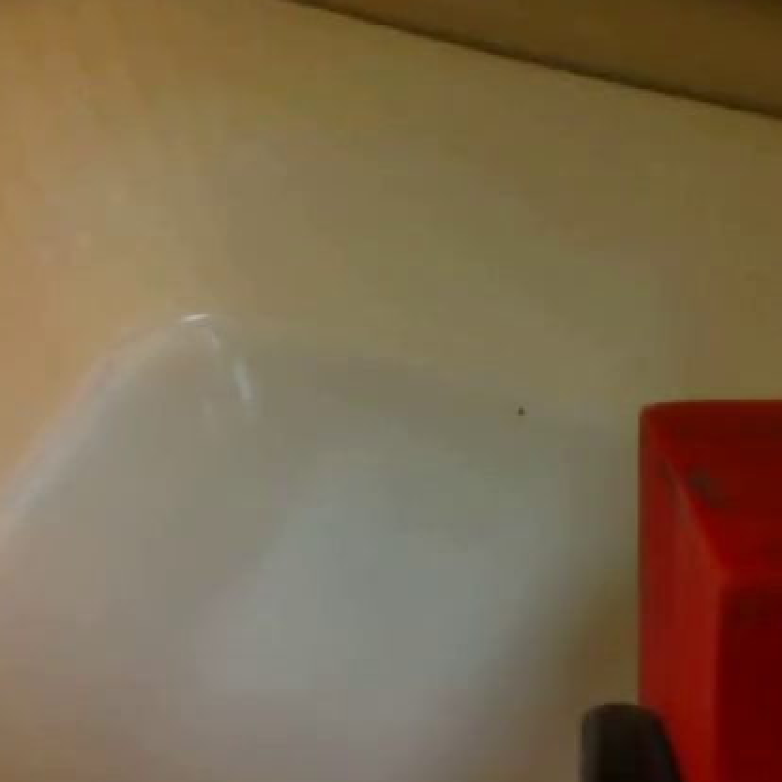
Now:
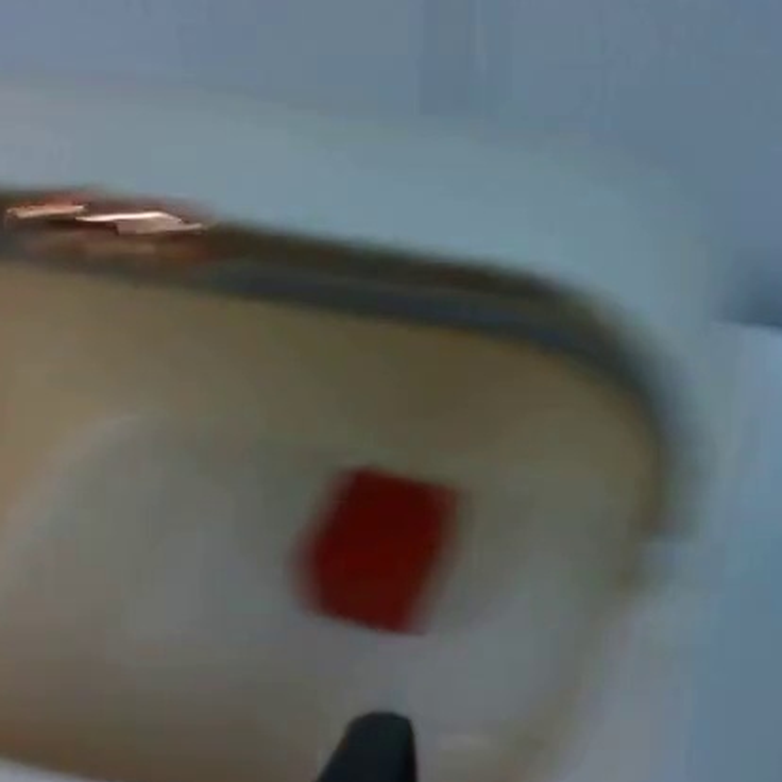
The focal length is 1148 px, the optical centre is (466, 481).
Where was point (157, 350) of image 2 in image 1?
[301, 190]
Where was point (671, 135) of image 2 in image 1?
out of view
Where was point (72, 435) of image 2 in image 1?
[146, 310]
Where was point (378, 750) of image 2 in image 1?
on the gripper
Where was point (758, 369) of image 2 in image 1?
out of view
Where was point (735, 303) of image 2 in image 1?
out of view
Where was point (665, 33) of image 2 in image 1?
out of view
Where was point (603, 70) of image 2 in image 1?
out of view
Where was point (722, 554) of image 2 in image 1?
out of view
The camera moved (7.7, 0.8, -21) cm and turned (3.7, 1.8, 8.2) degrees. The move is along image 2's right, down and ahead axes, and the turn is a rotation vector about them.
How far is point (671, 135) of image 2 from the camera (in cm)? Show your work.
Match in image 1: out of view, so can't triangulate
Depth ~ 56.2 cm
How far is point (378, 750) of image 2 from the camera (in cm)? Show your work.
Match in image 1: it moves with the camera, so can't triangulate
Depth ~ 10.3 cm
